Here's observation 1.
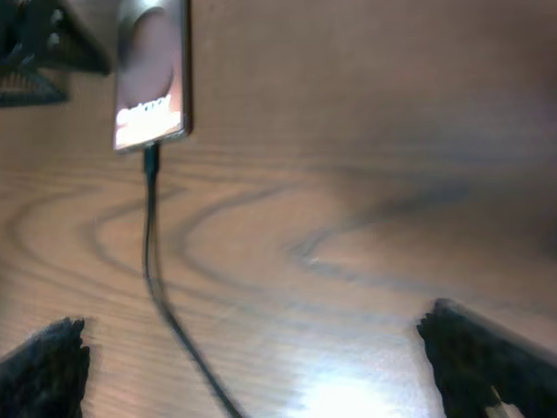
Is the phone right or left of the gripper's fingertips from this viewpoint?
Left
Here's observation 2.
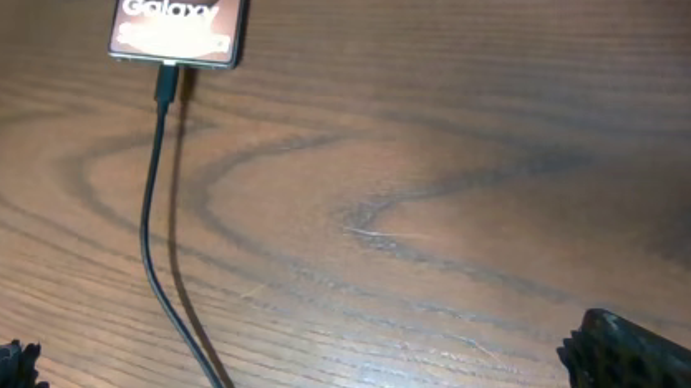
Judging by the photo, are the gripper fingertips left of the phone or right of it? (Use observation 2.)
Right
